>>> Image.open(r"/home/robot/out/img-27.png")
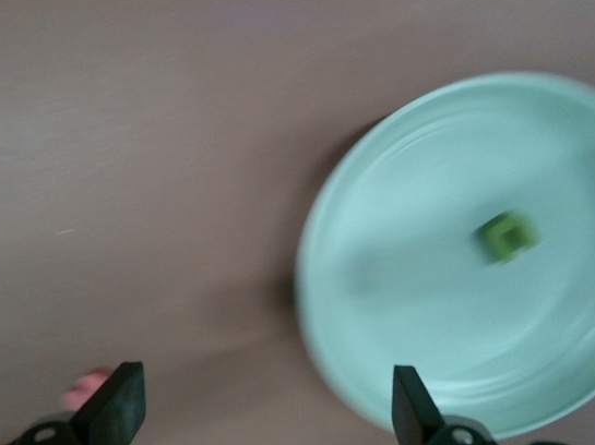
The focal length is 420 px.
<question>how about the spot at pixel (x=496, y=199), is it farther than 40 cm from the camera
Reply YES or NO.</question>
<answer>NO.</answer>
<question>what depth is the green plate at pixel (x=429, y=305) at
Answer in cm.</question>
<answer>24.1 cm.</answer>
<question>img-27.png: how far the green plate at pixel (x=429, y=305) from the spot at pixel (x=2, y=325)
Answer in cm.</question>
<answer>24.1 cm.</answer>
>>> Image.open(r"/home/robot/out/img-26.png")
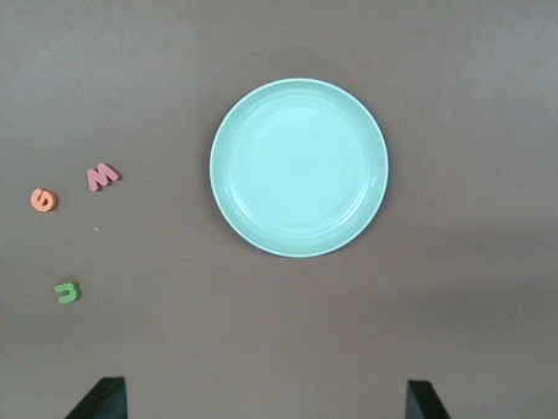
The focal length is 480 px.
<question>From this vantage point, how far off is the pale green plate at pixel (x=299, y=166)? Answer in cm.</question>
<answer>54.9 cm.</answer>
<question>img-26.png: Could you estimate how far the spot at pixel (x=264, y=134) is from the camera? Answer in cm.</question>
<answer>54.4 cm.</answer>
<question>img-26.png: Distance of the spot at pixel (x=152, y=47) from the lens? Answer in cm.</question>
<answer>53.7 cm.</answer>
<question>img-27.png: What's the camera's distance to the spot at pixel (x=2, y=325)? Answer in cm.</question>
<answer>23.5 cm.</answer>
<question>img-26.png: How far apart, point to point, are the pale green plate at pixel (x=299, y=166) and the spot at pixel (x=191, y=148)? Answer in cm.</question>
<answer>12.6 cm.</answer>
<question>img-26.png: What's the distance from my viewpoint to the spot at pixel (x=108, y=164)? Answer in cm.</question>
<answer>56.0 cm.</answer>
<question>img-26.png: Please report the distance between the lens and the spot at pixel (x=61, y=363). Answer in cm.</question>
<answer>60.6 cm.</answer>
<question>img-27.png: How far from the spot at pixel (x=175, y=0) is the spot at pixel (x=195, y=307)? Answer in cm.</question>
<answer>16.1 cm.</answer>
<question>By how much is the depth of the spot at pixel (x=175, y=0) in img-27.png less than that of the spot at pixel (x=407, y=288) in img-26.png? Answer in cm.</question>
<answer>36.8 cm.</answer>
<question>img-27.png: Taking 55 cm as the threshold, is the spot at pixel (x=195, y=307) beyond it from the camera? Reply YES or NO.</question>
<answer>NO.</answer>
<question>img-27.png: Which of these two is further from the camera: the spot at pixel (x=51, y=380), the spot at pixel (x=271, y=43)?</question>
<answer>The spot at pixel (x=51, y=380).</answer>
